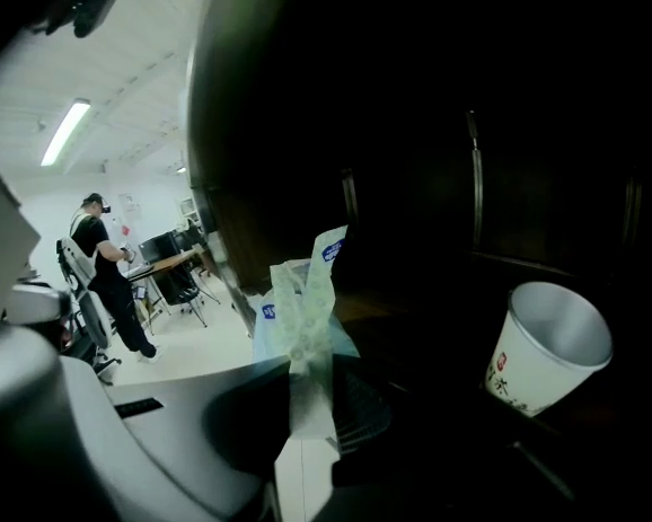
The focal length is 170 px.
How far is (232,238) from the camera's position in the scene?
32.2 cm

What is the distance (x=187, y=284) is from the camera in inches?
67.90

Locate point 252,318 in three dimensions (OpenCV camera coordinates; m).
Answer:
(-0.170, 0.132, 0.359)

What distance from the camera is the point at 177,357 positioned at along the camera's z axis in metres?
1.063

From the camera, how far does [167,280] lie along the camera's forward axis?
1636 mm

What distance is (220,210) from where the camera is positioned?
296 millimetres

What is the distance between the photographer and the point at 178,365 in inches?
38.96

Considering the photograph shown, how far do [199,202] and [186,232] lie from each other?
290.9 centimetres

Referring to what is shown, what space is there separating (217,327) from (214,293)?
725 millimetres

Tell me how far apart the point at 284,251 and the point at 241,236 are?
0.107 m

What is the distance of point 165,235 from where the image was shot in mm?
1764

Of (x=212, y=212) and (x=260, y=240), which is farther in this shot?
(x=260, y=240)

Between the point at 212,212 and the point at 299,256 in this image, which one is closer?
the point at 212,212

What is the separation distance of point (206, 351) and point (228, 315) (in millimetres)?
448

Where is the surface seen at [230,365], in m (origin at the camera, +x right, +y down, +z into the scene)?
(-0.679, 0.748, 0.996)

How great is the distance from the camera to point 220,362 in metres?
1.027

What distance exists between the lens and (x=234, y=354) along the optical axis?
42.87 inches

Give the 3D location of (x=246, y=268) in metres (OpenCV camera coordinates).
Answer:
(-0.174, 0.017, 0.350)

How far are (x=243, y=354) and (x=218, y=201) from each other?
1204 mm

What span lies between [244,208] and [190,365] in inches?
58.03
